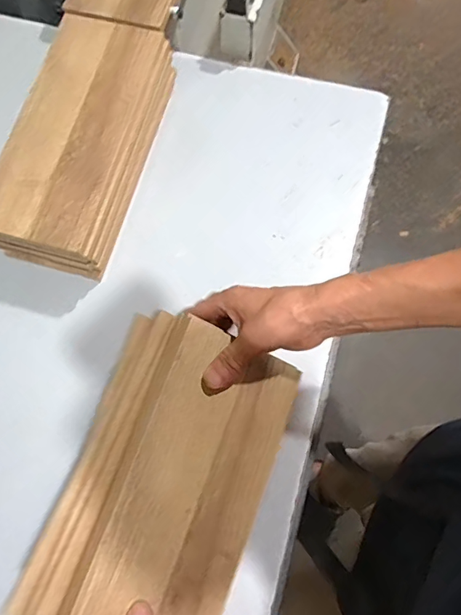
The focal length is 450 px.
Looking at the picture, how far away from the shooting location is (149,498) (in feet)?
1.225

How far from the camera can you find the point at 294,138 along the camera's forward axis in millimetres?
636

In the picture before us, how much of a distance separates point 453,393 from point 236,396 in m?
1.314

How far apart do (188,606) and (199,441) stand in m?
0.138

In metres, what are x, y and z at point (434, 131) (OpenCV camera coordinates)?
(0.758, -0.654, 1.722)

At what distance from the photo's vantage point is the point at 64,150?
515 millimetres

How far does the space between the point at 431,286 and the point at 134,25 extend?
1.559ft

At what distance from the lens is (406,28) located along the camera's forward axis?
1.872 metres

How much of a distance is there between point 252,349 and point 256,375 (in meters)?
0.050

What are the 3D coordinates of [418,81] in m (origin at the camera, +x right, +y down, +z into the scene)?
(0.730, -0.875, 1.796)

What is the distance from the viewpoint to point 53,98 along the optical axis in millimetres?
538

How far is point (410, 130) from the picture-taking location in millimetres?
1709

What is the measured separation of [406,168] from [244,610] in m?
1.570

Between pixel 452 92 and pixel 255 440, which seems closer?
pixel 255 440

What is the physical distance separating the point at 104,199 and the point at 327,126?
329 mm

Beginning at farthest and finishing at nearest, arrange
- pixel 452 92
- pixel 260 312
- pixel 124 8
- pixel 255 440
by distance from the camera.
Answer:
pixel 452 92 > pixel 124 8 > pixel 255 440 > pixel 260 312

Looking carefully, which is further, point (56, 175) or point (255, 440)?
point (56, 175)

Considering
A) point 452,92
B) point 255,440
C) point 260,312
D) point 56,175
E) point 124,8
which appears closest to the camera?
point 260,312

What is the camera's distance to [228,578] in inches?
15.79

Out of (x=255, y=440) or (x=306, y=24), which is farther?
(x=306, y=24)

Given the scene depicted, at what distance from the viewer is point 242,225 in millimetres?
599

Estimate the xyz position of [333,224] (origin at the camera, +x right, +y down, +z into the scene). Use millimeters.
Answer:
(133, -107, 590)

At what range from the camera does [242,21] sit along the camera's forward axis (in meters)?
0.615
